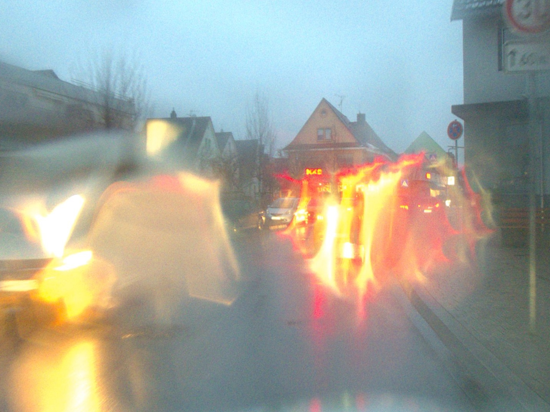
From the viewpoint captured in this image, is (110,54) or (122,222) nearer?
(122,222)

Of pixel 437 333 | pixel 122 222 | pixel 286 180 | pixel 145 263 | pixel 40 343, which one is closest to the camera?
pixel 437 333

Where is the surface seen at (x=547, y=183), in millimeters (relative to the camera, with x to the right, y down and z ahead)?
(7374, -586, 16614)

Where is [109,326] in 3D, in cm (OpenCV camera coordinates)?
(-192, 133, 726)

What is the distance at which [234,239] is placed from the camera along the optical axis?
26.8 m

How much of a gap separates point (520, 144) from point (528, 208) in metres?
2.58

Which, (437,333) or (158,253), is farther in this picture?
(158,253)

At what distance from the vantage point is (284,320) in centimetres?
780

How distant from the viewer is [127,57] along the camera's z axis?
748 inches

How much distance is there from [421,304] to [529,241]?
9305 mm

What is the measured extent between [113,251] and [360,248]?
1004 centimetres

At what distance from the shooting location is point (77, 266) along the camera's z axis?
8.22 m

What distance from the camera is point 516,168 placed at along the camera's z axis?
60.4 feet

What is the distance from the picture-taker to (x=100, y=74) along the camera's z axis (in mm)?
18902

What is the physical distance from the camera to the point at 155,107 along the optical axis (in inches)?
750

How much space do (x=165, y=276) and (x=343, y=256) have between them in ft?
25.2

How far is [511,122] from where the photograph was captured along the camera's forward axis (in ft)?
61.2

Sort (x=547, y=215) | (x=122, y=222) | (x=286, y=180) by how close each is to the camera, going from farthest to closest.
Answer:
(x=286, y=180)
(x=547, y=215)
(x=122, y=222)

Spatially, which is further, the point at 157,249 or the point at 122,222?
the point at 157,249

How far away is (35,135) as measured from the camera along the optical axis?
44.8 meters

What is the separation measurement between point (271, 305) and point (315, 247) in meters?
8.78

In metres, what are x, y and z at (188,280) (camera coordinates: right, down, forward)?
(-1.60, 1.31, 11.52)

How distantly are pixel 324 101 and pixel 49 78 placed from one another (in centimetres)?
3737
